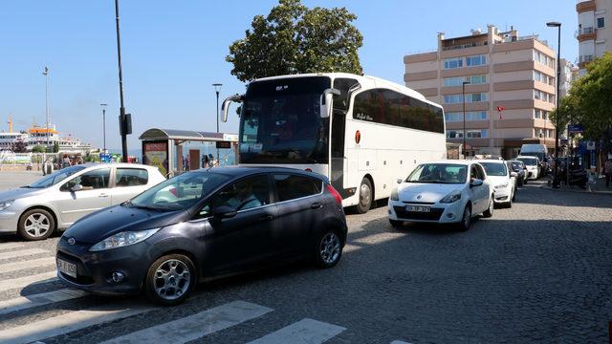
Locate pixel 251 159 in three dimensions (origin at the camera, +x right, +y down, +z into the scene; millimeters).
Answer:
(-1325, -316, 12641)

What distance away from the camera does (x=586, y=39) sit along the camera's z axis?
6003 cm

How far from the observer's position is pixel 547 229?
37.7 feet

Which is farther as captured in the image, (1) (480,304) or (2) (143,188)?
(2) (143,188)

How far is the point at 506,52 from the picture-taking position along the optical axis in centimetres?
7719

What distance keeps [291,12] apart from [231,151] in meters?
8.20

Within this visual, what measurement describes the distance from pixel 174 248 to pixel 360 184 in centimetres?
913

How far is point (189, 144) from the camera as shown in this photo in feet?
82.7

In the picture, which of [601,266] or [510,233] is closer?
[601,266]

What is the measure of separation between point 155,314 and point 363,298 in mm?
2336

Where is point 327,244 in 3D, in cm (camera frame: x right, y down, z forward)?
(32, 107, 761)

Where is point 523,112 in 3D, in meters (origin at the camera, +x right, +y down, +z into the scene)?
(32.30, -8.87, 76.56)

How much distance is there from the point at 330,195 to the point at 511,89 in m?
76.8

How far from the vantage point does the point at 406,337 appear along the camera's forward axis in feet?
15.6

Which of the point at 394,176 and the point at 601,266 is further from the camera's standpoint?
the point at 394,176

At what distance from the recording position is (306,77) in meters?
12.7

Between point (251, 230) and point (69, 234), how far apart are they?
81.7 inches

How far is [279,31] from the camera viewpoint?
27484 millimetres

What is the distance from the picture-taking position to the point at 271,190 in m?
6.89

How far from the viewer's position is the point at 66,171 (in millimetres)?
10969

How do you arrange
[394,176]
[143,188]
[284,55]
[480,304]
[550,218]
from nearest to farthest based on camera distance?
[480,304] → [143,188] → [550,218] → [394,176] → [284,55]

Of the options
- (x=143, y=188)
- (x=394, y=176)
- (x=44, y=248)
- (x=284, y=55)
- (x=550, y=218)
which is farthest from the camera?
(x=284, y=55)

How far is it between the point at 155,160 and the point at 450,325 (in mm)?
19495
